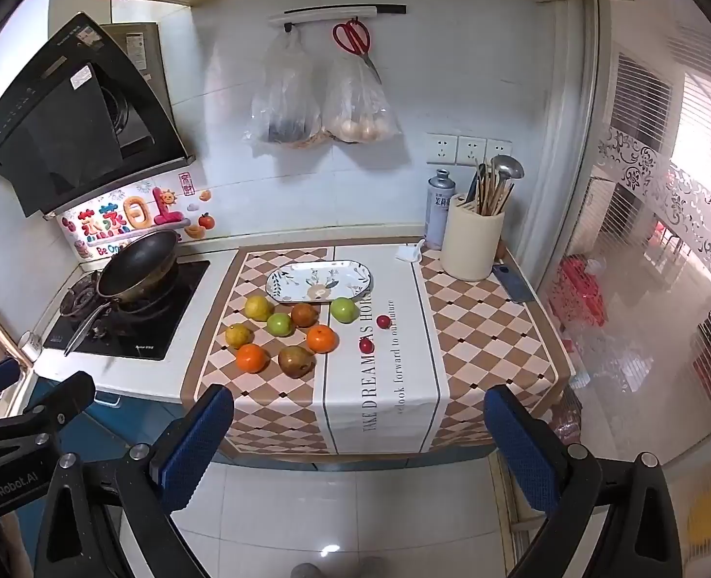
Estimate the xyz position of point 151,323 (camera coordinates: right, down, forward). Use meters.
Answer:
(-0.579, 0.092, 0.703)

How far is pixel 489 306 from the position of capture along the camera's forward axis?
0.698 metres

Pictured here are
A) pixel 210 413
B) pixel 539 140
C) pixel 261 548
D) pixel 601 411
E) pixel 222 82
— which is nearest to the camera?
pixel 210 413

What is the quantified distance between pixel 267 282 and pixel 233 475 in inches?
36.18

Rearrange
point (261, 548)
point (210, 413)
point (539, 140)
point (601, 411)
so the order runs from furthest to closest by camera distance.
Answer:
point (261, 548), point (539, 140), point (601, 411), point (210, 413)

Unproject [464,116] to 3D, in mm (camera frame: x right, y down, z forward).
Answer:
(293, -471, 678)

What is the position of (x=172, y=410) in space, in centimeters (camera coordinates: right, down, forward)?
(-46.0, 29.9, 60.2)

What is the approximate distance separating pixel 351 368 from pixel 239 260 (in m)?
0.533

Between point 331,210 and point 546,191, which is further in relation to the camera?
point 331,210

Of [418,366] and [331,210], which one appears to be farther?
[331,210]

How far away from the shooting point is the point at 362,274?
0.784 m

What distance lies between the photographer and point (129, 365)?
59.9 centimetres

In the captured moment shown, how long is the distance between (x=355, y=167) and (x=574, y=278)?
0.690 metres

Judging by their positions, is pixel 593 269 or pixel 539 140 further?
pixel 539 140

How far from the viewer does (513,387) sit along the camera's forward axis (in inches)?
21.00

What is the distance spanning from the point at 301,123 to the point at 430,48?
1.255 feet

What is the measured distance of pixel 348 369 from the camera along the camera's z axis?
1.940ft

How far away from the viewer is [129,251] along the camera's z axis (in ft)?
2.542

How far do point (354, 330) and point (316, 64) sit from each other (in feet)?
2.134

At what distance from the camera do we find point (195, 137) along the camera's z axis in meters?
0.693

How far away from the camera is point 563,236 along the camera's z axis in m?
0.698

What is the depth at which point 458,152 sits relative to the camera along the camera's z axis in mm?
751

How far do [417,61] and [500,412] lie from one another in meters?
0.791
